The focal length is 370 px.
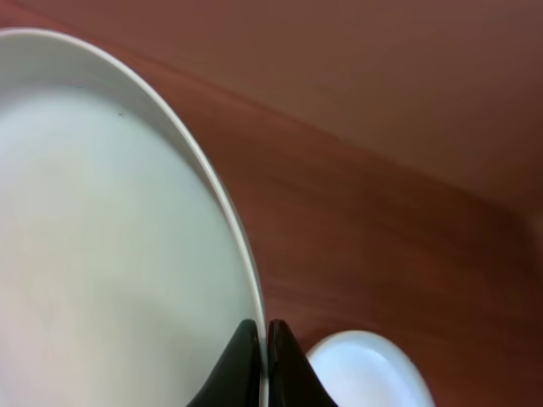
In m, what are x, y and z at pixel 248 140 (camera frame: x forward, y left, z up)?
(0.426, 0.027, 0.073)

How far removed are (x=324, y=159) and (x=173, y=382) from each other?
40.5 centimetres

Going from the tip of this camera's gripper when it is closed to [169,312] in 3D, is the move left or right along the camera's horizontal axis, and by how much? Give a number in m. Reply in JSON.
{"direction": "left", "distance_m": 0.027}

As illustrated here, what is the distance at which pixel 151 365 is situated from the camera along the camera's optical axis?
10.8cm

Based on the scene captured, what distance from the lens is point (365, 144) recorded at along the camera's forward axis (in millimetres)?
522

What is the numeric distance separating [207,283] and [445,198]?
589 millimetres

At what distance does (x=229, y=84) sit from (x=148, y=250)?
347 mm

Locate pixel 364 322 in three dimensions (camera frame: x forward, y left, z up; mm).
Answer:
(407, -103, -132)

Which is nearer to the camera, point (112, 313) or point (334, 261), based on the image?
point (112, 313)

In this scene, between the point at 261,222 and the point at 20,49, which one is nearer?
the point at 20,49

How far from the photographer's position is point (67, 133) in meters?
0.113

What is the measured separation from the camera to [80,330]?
0.371 feet

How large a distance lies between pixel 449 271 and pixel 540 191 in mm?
253

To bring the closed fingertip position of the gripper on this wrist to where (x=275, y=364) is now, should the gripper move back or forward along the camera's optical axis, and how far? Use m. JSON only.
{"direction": "back", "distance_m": 0.026}

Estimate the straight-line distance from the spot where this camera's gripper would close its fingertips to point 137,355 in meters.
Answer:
0.042

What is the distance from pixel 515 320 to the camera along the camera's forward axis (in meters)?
0.569

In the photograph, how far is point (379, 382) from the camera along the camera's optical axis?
0.376 m

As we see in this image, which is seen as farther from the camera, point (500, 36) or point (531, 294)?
point (531, 294)

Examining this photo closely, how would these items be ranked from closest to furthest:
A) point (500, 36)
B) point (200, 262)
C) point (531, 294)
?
1. point (200, 262)
2. point (500, 36)
3. point (531, 294)

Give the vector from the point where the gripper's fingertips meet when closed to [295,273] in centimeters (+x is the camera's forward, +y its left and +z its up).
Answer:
(29.0, -2.8, -3.8)

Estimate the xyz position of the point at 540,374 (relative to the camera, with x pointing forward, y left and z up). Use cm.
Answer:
(54.5, -39.5, -25.2)

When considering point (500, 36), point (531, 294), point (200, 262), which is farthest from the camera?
point (531, 294)

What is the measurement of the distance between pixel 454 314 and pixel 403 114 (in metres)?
0.275

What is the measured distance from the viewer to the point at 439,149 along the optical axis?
53.0 centimetres

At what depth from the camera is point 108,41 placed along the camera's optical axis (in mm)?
365

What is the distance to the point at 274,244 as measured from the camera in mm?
384
